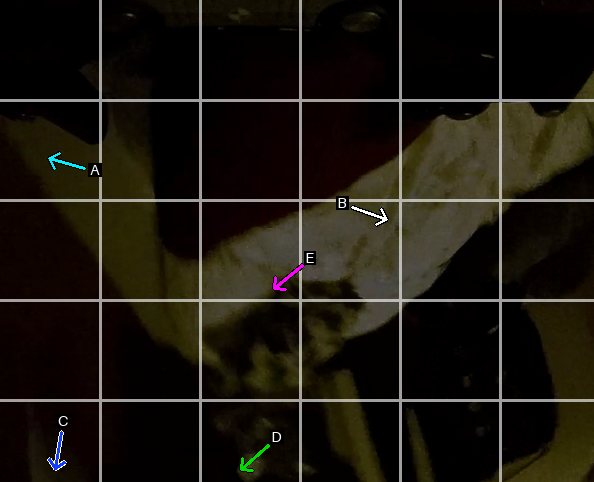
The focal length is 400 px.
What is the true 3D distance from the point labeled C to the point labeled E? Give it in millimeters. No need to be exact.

approximately 1716mm

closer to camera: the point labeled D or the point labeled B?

the point labeled B

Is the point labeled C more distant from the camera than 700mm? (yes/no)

yes

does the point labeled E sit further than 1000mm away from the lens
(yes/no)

no

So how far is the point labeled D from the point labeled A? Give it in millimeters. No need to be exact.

approximately 1623mm

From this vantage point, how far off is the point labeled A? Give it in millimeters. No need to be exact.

approximately 391mm

